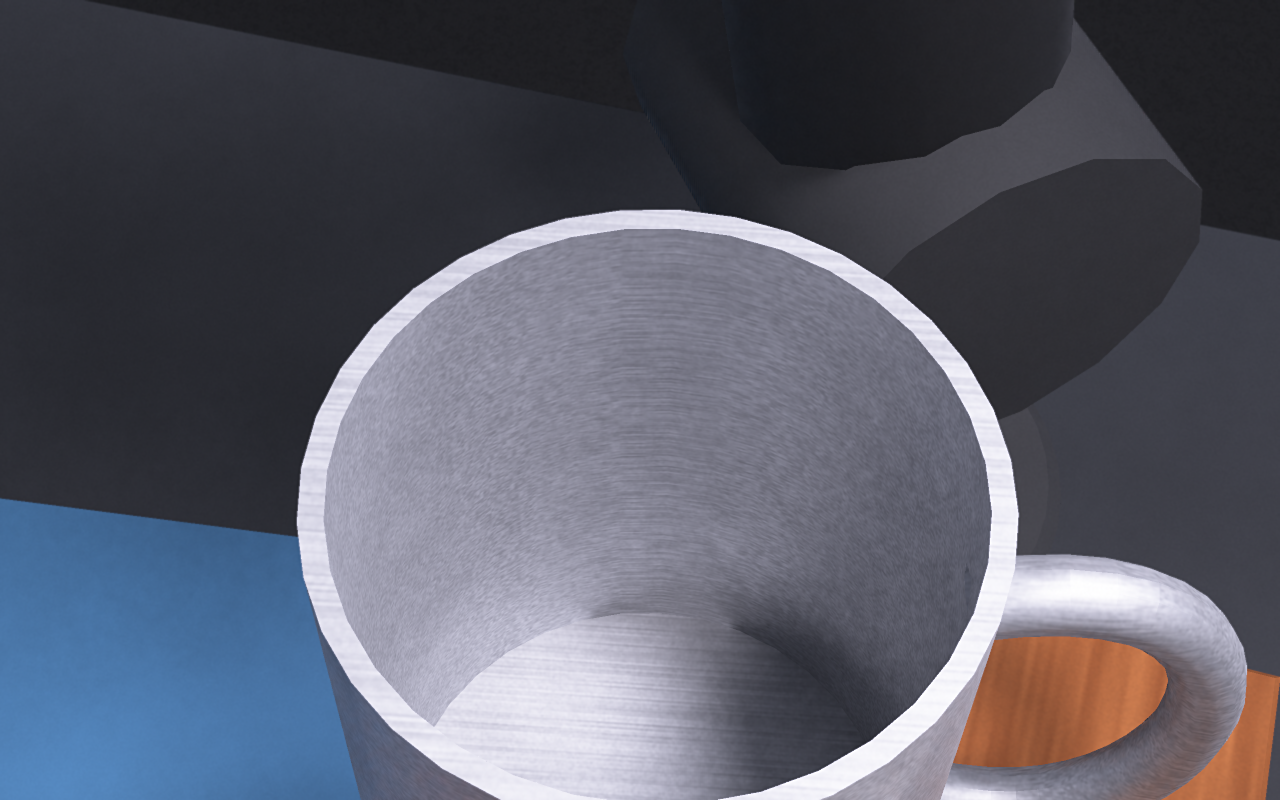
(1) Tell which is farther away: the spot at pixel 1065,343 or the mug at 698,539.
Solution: The spot at pixel 1065,343
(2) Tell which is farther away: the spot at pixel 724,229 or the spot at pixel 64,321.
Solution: The spot at pixel 64,321
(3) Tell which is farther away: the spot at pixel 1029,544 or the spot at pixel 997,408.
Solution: The spot at pixel 1029,544
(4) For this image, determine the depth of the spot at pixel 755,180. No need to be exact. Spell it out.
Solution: Forty-two centimetres
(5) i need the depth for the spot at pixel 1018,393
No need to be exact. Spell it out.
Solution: Forty-six centimetres
